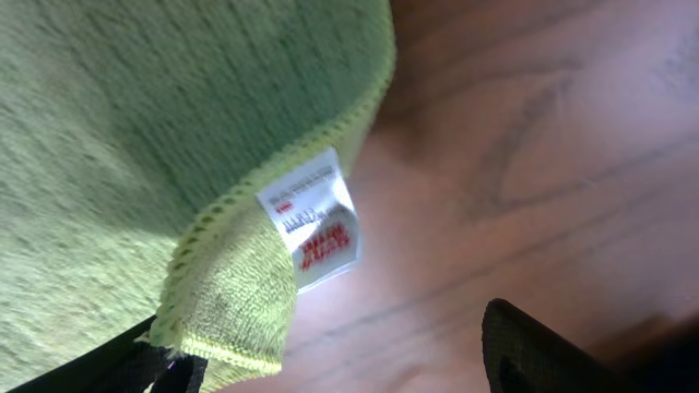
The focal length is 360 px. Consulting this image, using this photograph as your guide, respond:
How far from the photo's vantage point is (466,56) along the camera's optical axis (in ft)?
0.359

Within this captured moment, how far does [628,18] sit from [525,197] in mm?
68

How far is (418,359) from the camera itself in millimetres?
164

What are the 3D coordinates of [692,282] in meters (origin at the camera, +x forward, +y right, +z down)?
(0.195, 0.192, 0.048)

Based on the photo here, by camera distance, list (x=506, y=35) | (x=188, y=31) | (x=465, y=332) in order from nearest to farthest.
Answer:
(x=188, y=31), (x=506, y=35), (x=465, y=332)

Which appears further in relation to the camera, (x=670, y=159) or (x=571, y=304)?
(x=571, y=304)

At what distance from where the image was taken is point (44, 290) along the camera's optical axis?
0.107 m

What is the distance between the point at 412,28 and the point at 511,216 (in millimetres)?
84

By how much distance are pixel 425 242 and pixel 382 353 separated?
0.057m

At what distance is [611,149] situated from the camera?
0.140 m

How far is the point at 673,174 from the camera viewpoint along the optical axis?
0.509 ft

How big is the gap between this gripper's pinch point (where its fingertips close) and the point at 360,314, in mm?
51

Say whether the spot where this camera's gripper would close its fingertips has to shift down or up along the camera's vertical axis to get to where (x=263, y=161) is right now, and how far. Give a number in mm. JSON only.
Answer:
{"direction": "up", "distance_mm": 45}

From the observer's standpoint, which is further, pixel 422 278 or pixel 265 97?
pixel 422 278

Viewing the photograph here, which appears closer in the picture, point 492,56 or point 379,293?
point 492,56

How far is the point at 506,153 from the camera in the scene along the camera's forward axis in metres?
0.128

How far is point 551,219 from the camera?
5.82 inches

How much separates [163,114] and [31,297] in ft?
0.235

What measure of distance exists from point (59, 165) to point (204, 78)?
0.150ft

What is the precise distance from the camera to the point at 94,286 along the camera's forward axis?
0.111 meters

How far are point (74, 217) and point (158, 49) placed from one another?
2.13 inches

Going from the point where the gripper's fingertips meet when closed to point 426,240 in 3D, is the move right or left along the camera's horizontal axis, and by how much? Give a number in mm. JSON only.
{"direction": "right", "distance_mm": 31}

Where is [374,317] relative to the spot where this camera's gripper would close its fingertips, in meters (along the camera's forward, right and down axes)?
(0.051, 0.012, 0.015)

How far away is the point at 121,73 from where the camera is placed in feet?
0.292

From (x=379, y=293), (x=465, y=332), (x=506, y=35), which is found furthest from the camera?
(x=465, y=332)

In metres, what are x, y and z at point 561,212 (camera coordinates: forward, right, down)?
(0.148, 0.090, 0.007)

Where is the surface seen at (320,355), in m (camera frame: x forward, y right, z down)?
(0.148, -0.011, 0.067)
